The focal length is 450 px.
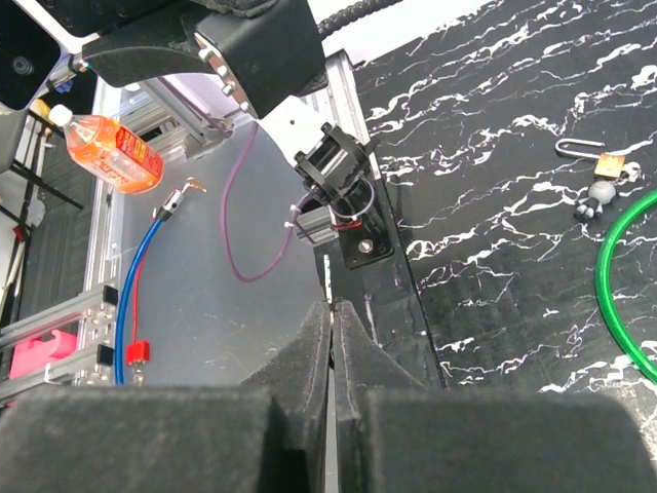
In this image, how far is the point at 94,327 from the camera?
0.767 m

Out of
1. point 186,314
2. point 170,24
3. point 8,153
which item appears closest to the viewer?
point 170,24

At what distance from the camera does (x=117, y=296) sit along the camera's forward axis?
2.559ft

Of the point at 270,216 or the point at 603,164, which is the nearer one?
the point at 603,164

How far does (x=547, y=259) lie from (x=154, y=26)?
0.464 metres

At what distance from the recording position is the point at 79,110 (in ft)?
3.940

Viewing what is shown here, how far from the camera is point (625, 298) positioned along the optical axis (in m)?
0.451

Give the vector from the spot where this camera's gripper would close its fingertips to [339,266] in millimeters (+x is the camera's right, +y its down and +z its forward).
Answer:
(14, 7, 468)

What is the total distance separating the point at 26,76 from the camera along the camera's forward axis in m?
0.211

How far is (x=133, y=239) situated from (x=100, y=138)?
18.7cm

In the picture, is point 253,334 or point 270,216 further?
point 270,216

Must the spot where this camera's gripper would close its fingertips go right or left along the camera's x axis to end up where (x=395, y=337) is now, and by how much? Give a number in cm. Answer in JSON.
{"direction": "right", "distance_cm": 8.1}

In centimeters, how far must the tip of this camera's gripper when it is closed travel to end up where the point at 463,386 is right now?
38.9

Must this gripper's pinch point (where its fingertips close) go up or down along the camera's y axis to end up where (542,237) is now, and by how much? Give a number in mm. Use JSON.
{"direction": "up", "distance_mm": 31}

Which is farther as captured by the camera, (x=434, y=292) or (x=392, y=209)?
(x=392, y=209)

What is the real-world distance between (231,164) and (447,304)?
46.7cm

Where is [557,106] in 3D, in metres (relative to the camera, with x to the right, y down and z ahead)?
(0.302, -0.184, 0.576)

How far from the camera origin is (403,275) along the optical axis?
57.2 cm

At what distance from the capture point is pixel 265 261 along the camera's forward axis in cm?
67.5

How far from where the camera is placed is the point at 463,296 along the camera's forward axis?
52.6 centimetres

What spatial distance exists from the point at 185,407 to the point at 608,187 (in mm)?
566

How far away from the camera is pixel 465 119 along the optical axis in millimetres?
629

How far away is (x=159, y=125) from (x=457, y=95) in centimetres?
62.2

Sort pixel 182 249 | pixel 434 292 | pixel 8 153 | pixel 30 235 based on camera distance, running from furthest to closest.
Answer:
1. pixel 30 235
2. pixel 8 153
3. pixel 182 249
4. pixel 434 292

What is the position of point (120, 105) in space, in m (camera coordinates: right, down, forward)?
(-0.459, -0.312, 0.993)

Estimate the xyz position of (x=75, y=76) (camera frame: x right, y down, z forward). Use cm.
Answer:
(-64.7, -43.4, 114.8)
